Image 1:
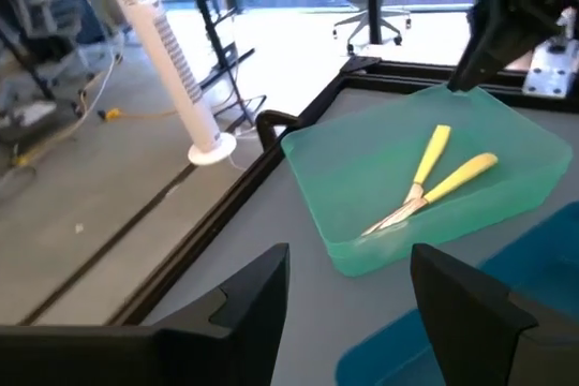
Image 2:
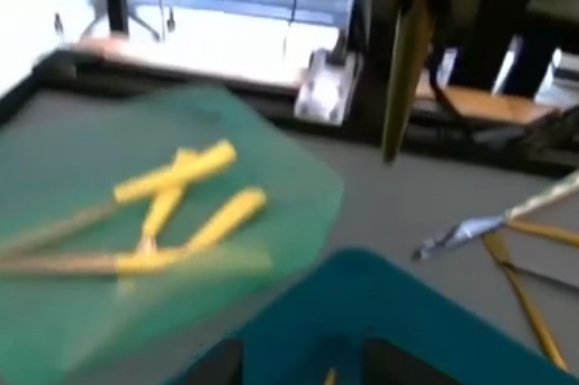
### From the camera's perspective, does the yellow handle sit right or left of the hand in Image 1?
right

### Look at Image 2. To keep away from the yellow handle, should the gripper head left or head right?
right

